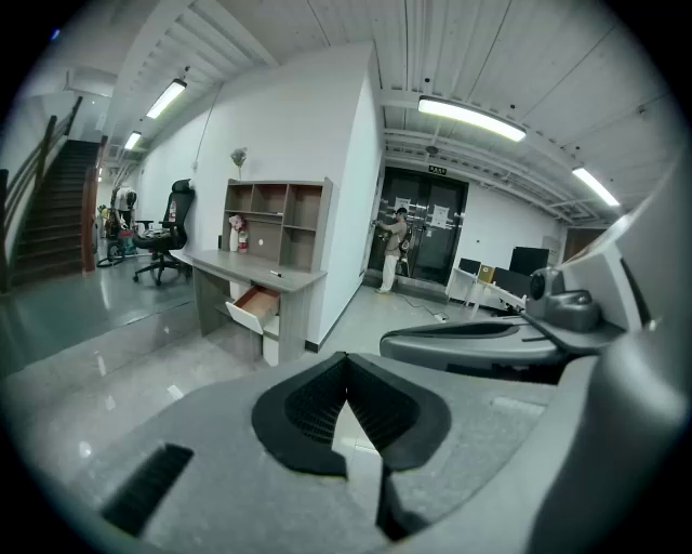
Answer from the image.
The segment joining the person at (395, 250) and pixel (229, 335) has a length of 2.7 metres.
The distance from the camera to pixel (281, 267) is 1.0 metres.
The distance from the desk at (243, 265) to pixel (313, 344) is 0.8 metres.
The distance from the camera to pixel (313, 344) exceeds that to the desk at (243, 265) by 0.4 metres.
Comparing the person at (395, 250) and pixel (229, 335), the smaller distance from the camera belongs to pixel (229, 335).
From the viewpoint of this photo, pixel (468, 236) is 3.1 metres away.
